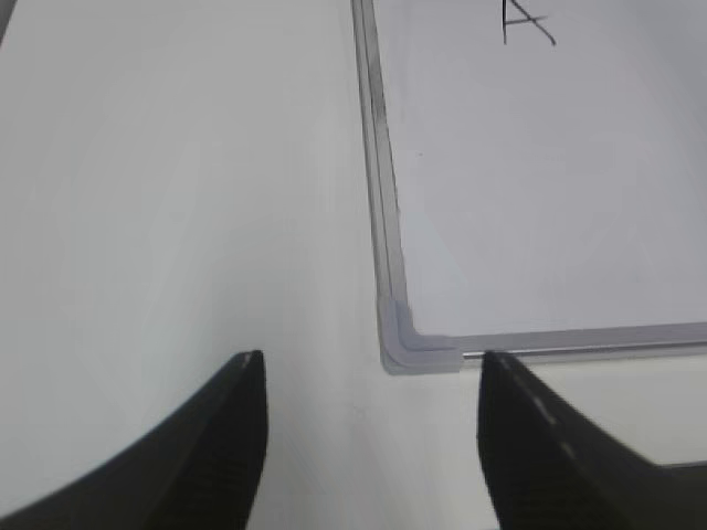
What's the depth of the surface at (704,314) in this frame? Measure in centimetres. Just the number.
Answer: 34.9
If I'm looking through this camera, how far away is the surface at (695,18)? Measure in centimetres. Just the number.
Answer: 48.7
How far is the surface at (436,281) away from the surface at (695,18)? Measure in centimetres. Just the number.
Answer: 35.8
Give the 3D distance separating the surface at (199,497) and the surface at (704,314). Measure in centimetres. Just the number.
Answer: 36.5
How far from the surface at (411,245) is the surface at (601,325)? Measure in centimetres. Just the number.
Answer: 13.1
How far into the scene is the surface at (601,325), counting from the camera? Measure in centimetres. Just the number.
Answer: 34.7
